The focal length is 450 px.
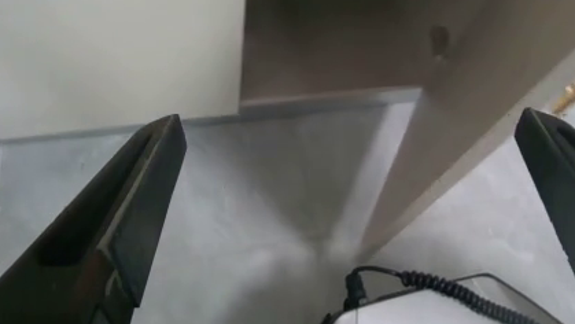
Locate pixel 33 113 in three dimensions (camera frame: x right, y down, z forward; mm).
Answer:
(-364, -71, 672)

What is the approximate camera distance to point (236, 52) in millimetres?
638

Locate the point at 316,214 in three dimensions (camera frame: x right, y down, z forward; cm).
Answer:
(6.0, 10.3, 88.2)

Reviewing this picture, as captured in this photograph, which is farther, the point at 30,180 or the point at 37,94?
the point at 30,180

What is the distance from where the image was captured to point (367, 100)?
3.173 feet

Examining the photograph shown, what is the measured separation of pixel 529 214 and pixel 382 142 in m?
0.36

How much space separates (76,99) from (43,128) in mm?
91

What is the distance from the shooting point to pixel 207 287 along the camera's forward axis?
2.642 feet

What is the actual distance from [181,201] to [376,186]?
0.39 m

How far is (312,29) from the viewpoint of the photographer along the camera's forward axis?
882mm

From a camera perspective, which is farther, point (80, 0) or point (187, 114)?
point (187, 114)

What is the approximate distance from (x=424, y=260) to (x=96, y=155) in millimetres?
651

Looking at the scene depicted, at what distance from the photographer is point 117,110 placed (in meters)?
0.71

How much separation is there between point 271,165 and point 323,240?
0.18 metres

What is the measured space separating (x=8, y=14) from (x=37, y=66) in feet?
0.31

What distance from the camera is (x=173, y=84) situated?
677 millimetres

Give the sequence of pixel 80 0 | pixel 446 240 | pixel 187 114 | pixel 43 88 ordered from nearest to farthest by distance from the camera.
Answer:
pixel 80 0 → pixel 43 88 → pixel 187 114 → pixel 446 240

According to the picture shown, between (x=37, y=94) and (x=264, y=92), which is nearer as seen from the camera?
(x=37, y=94)

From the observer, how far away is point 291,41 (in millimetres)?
865

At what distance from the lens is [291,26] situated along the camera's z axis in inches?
34.57

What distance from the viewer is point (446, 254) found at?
34.84 inches

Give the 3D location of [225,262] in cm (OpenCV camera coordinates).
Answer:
(-10.8, 18.0, 82.4)

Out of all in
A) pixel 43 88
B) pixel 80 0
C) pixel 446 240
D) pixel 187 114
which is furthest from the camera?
pixel 446 240
